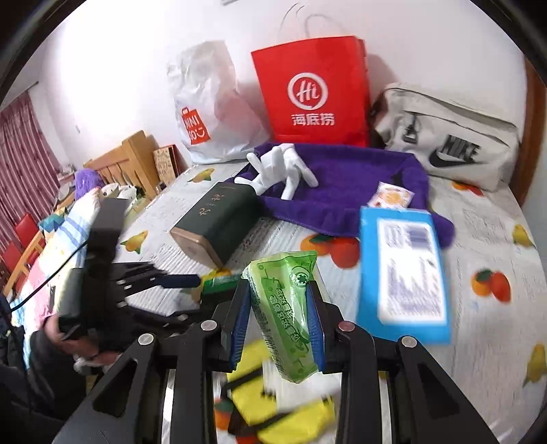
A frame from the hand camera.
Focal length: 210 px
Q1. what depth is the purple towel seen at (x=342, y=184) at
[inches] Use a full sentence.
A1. The depth of the purple towel seen at (x=342, y=184) is 14.2 inches.

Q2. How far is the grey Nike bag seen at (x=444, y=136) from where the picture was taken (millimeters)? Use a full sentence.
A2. In this image, the depth of the grey Nike bag seen at (x=444, y=136) is roughly 273 millimeters.

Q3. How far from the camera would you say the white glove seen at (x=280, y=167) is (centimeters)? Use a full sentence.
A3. The white glove seen at (x=280, y=167) sits 33.1 centimeters from the camera.

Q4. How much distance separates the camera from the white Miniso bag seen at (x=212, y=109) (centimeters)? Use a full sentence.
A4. Seen from the camera, the white Miniso bag seen at (x=212, y=109) lies at a depth of 39.3 centimeters.

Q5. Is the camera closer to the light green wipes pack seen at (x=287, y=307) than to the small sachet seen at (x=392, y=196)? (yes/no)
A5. yes

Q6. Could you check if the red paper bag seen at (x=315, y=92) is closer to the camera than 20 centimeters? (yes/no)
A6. no

